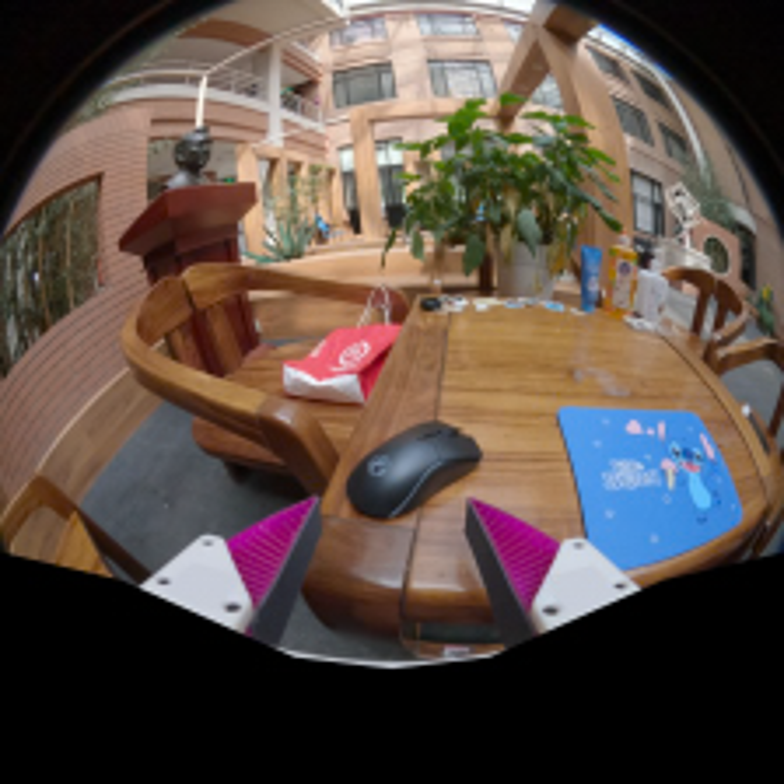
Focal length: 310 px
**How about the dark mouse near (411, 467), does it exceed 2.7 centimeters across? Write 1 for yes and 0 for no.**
1

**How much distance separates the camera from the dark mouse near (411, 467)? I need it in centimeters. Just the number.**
23.4

